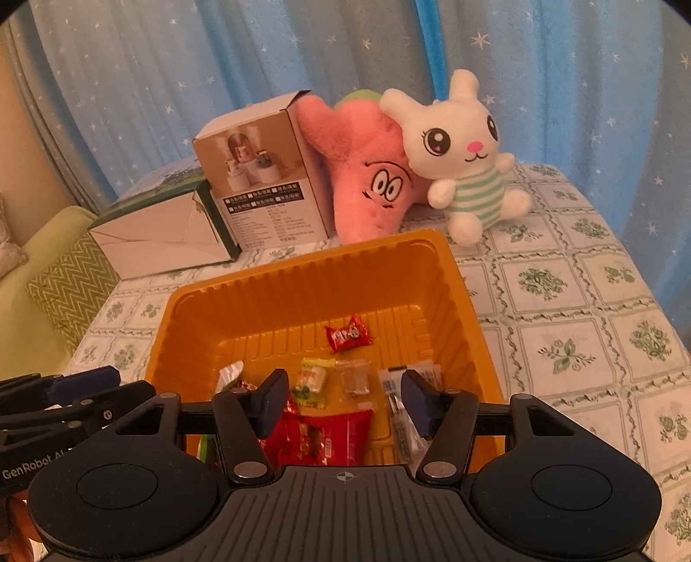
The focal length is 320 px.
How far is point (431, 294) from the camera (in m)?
0.266
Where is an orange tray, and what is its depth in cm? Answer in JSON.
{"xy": [302, 268], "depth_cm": 28.1}
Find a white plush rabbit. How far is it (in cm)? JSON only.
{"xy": [462, 151], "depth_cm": 29.0}
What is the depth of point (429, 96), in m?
0.442
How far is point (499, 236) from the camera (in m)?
0.347
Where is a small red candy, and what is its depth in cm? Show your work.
Position in the image: (349, 335)
Endpoints: (328, 341), (367, 328)
Size in the image = sqrt((367 - 328)**2 + (341 - 328)**2) = 41 px
Actual size ~ 3.8 cm
Distance = focal length * actual size / size in the image = 320 * 3.8 / 41 = 29.7 cm
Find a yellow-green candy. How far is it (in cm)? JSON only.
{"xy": [309, 383], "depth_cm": 26.3}
